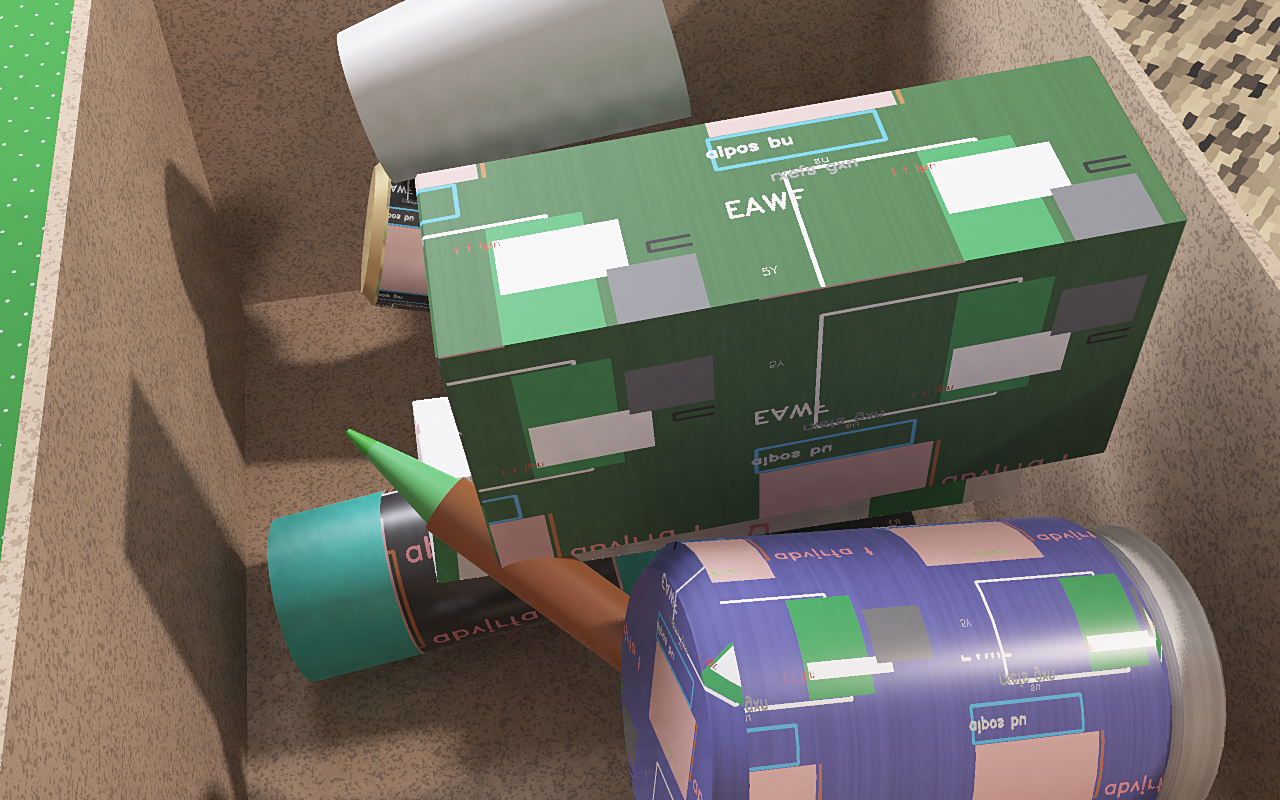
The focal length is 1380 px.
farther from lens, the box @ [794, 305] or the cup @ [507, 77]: the cup
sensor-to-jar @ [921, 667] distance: 29.7 cm
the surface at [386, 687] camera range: 50.5 cm
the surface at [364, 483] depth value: 56.6 cm
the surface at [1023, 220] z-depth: 31.5 cm
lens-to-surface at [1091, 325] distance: 33.8 cm
